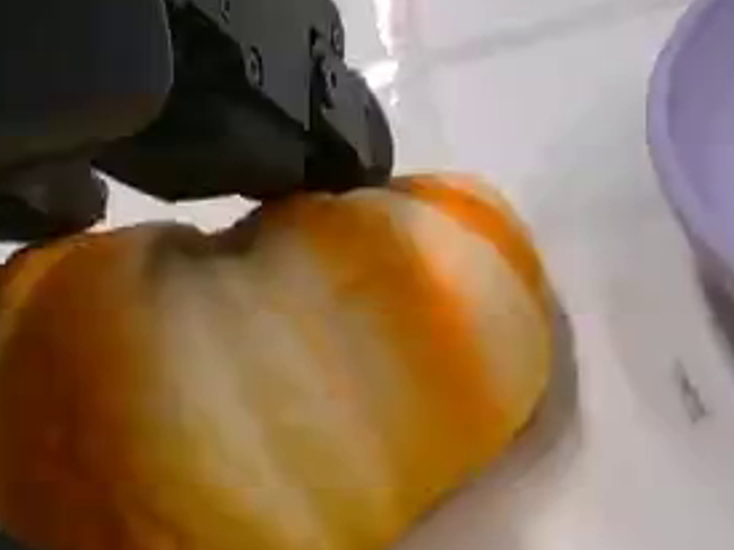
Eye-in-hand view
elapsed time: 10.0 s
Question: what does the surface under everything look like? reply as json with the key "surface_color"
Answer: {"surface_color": "white"}

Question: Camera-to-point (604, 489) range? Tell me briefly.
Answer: Point (604, 489) appears at a camera distance of 158 mm.

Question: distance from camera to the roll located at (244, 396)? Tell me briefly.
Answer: From the viewpoint of this photo, the roll located at (244, 396) is 140 mm away.

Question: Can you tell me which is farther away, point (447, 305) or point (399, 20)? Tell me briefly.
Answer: Measured from the camera, the farther of point (447, 305) and point (399, 20) is point (399, 20).

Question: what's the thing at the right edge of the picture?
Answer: it's part of a light purple rounded object, probably a bowl or plate.

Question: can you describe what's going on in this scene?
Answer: a black gripper is up against a golden-brown bread roll with pale stripes, which fills much of the view. the surface around it is white, and part of a light purple, rounded object shows at the right edge.

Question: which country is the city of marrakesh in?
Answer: morocco

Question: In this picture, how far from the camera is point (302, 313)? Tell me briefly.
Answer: Measured from the camera, point (302, 313) is 147 mm away.

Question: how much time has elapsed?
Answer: 10.0 s

